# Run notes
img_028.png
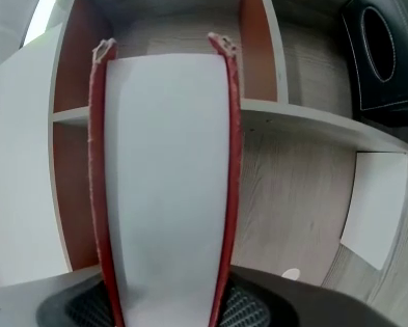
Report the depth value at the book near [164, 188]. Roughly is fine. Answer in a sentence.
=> I'd say 58 mm.
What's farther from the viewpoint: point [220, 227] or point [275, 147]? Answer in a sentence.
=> Point [275, 147] is further.
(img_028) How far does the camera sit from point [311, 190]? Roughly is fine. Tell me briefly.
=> Somewhere near 292 mm.
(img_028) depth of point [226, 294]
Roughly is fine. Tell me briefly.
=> Around 65 mm.
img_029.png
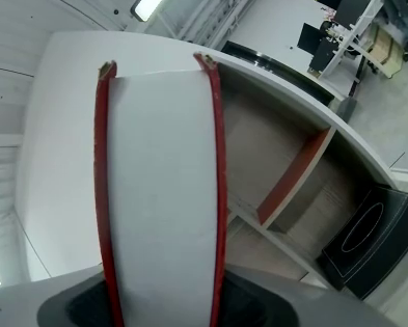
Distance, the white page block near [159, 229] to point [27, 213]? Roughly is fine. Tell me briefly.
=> Just about 1860 mm.
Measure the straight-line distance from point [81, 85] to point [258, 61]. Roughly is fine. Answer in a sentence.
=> I'd say 3402 mm.
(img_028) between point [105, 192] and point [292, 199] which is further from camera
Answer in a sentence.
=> The more distant is point [292, 199].
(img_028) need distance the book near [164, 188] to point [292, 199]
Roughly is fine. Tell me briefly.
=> ~308 mm
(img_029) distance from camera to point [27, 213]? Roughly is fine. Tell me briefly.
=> About 851 mm from the camera.
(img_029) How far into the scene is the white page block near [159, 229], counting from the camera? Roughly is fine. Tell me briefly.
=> Around 60 mm.
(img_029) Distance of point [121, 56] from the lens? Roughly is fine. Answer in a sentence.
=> The camera is 554 mm from point [121, 56].
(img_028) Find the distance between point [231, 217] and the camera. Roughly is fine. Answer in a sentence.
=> Point [231, 217] sits about 63 mm away.
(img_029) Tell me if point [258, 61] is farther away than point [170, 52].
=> Yes
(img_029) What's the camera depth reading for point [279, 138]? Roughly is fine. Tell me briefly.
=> Somewhere near 428 mm.
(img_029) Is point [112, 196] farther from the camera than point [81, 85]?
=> No
